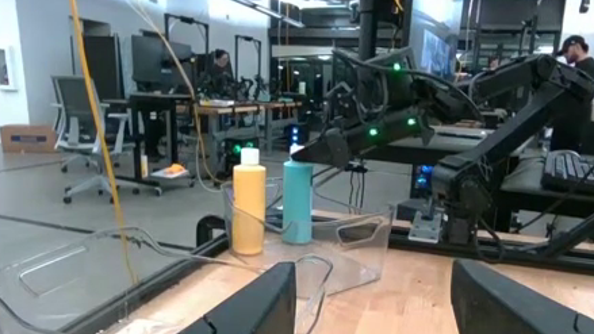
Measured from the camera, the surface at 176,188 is 438.8 cm away.
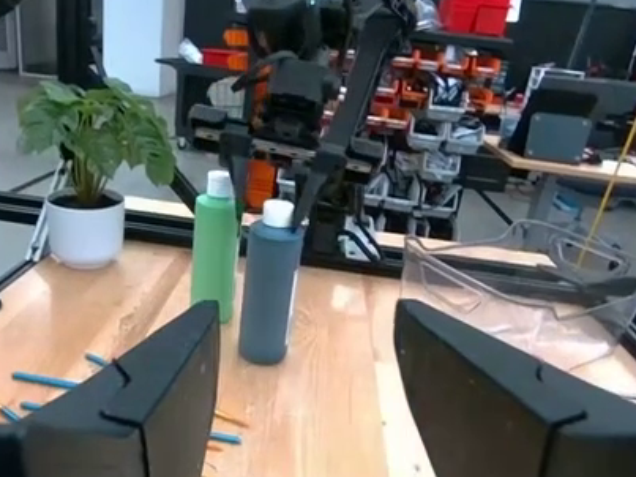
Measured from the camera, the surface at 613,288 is 70.9 cm away.
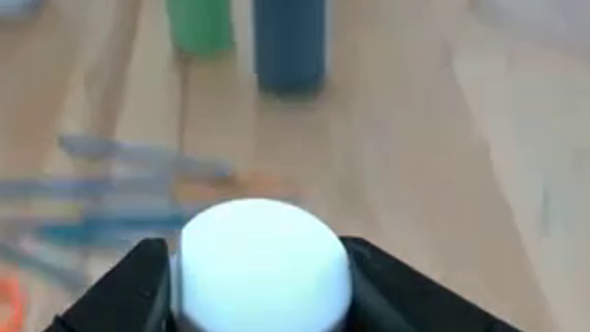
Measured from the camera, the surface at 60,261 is 36.5 cm away.
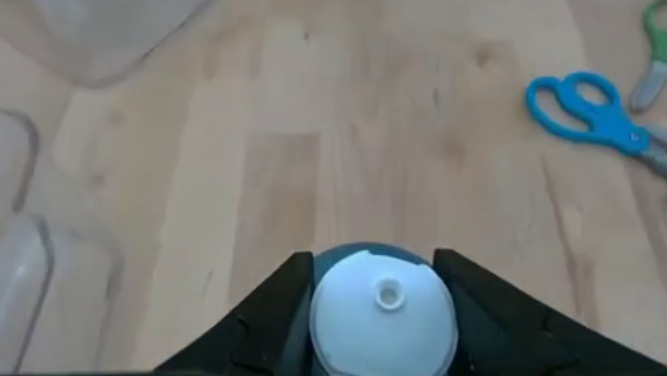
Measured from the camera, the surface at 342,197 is 29.6 cm away.
